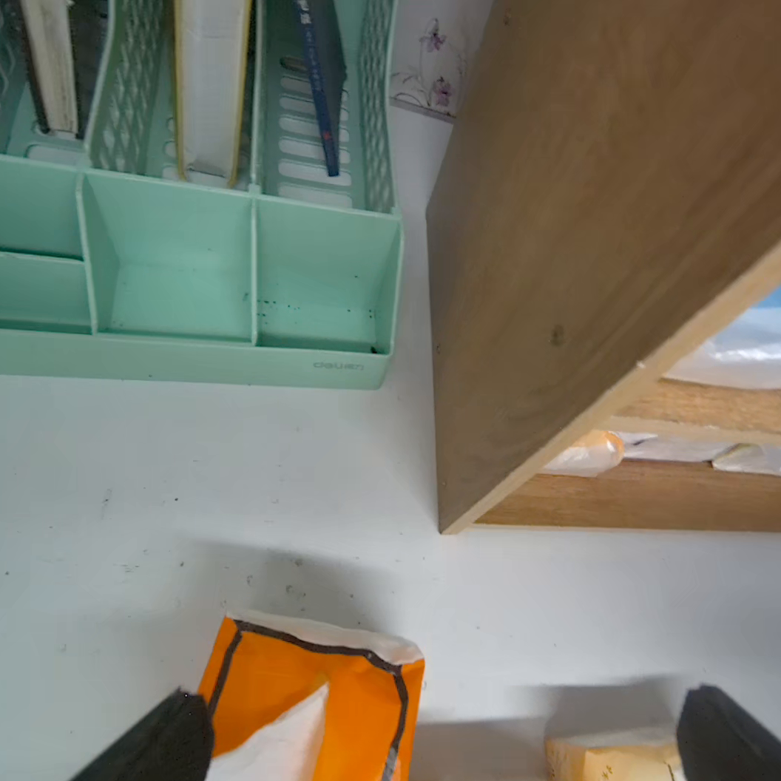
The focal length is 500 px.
What is the forward (approach-axis) distance from the jaw tips to the cream-yellow bottom pack at pixel [626, 774]?
[a] 0.042 meters [b] 0.088 meters
Answer: b
The gripper should point straight at the cream-yellow bottom pack at pixel [626, 774]. How far must it move in each in-plane direction?
[a] left 0.090 meters, up 0.170 meters [b] right 0.090 meters, down 0.170 meters [c] right 0.090 meters, up 0.170 meters [d] left 0.090 meters, down 0.170 meters
Answer: b
